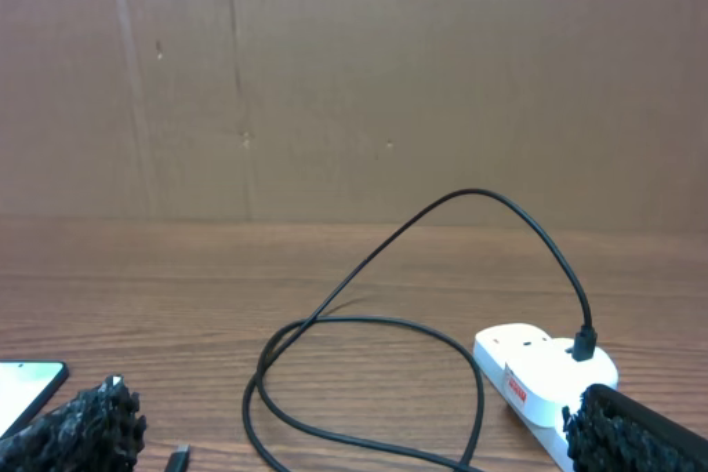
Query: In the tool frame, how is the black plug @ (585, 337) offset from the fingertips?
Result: right by 14.2 cm; down by 10.4 cm; forward by 16.4 cm
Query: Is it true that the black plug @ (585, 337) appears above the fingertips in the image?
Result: yes
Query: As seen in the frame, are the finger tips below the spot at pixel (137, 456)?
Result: no
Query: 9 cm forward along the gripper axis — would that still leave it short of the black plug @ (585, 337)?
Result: yes
